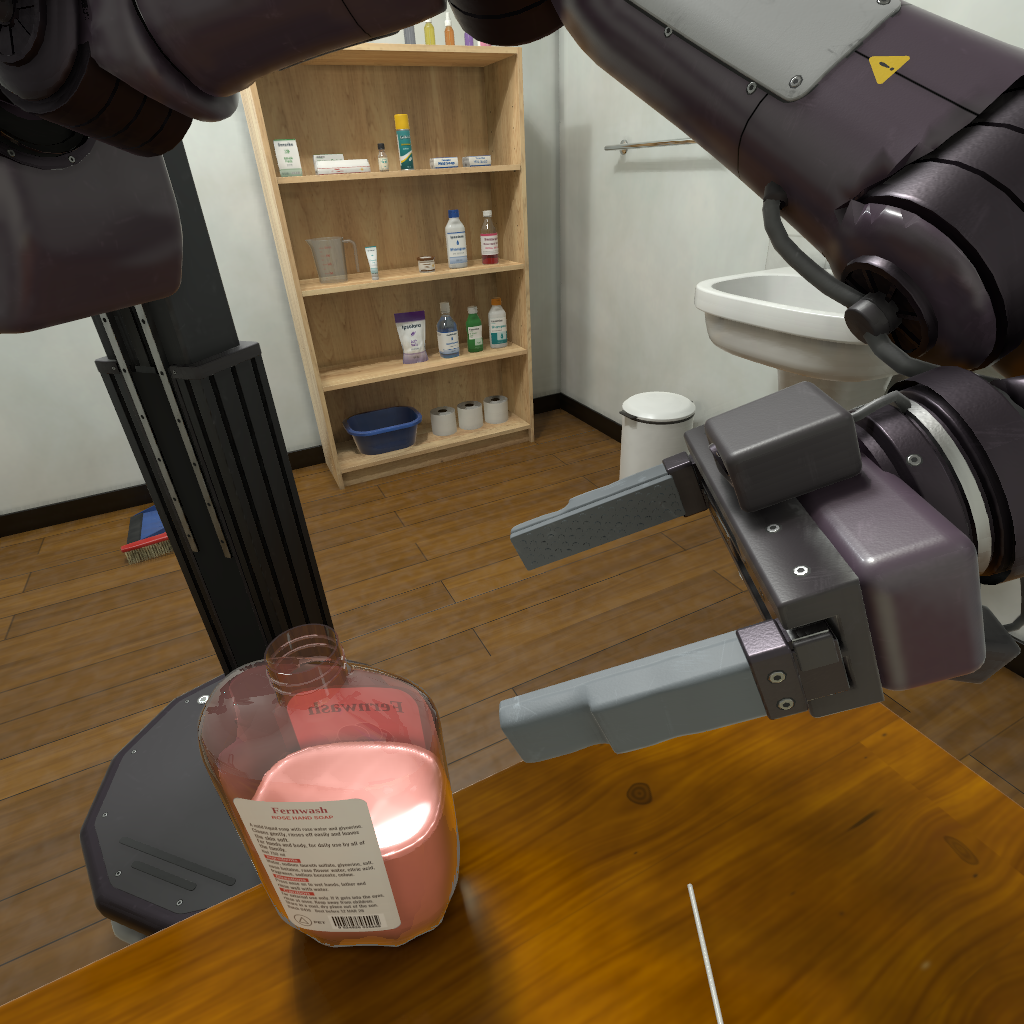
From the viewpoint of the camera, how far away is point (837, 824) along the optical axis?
35.3cm

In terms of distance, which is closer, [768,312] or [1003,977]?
[1003,977]

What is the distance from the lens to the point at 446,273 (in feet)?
7.237

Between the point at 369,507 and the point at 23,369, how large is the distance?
1.249 meters

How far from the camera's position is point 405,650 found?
5.146 feet

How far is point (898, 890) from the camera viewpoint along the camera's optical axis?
32.0 centimetres

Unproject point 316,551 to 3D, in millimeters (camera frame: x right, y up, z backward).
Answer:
(-670, -135, -2006)

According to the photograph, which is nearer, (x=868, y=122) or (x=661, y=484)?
(x=868, y=122)

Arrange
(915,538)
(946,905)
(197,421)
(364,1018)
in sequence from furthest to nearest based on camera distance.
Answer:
(197,421), (946,905), (364,1018), (915,538)

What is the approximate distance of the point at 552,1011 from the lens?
0.281m

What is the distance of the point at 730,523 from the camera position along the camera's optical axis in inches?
7.29

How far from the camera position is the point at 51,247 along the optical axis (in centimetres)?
46.5

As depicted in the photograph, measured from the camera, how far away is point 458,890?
33.1cm

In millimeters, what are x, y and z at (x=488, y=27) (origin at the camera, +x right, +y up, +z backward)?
(-13, 260, -314)

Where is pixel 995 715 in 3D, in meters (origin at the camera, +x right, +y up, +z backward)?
(1.075, -0.452, -1.300)

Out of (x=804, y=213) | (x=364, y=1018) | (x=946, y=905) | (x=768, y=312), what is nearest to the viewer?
(x=804, y=213)

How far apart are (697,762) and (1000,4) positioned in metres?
1.570

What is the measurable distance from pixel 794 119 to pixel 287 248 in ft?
6.762

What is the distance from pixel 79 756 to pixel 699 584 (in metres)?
1.633

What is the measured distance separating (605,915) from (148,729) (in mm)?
1036

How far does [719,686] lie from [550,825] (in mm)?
254

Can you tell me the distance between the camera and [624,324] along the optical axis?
2413mm

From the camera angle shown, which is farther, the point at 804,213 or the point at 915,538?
the point at 804,213
